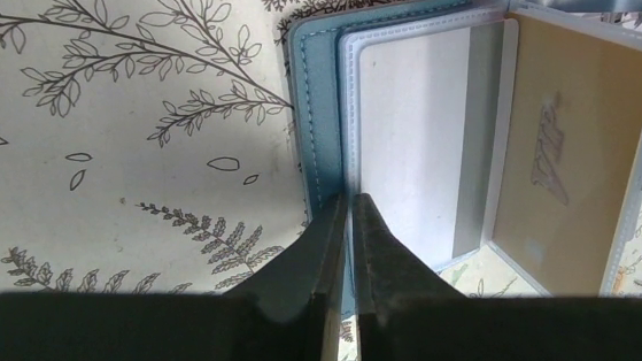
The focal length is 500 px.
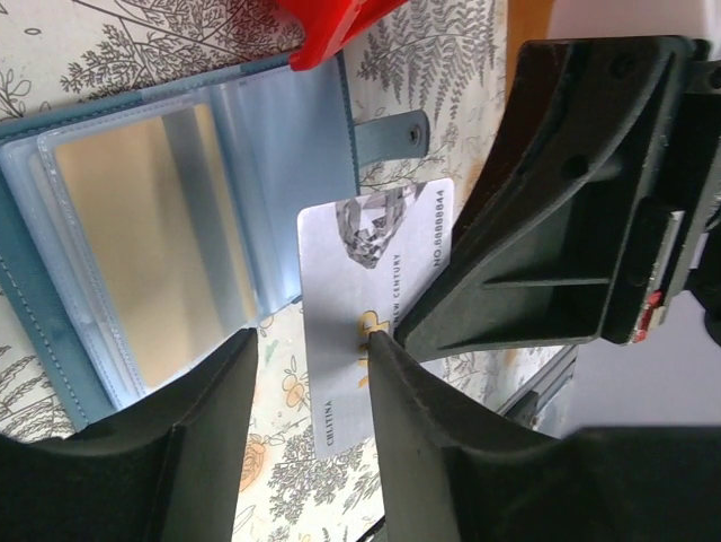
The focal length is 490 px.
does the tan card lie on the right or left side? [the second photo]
Left
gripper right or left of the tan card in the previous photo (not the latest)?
Left
